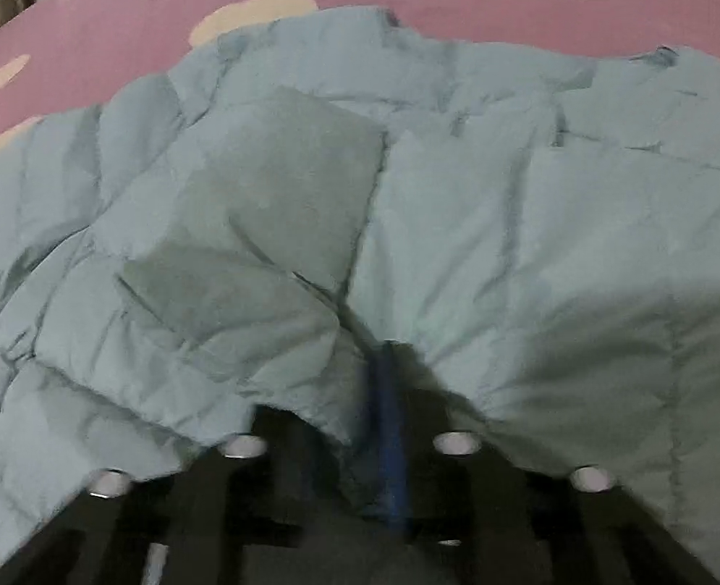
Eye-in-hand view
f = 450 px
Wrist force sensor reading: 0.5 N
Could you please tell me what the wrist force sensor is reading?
0.5 N
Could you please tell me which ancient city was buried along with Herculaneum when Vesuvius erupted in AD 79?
Pompeii
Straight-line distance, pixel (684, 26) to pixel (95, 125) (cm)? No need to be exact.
Best guess: 47 centimeters.
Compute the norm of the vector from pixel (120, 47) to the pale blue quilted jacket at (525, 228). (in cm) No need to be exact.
About 43 centimeters apart.
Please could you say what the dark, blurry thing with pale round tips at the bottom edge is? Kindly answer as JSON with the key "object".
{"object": "gripper"}
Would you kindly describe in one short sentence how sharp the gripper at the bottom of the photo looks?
The gripper looks blurry and out of focus.
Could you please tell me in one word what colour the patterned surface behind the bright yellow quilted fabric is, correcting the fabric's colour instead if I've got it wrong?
Grey-green
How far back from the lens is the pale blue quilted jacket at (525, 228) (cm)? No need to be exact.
14 centimeters from the camera.
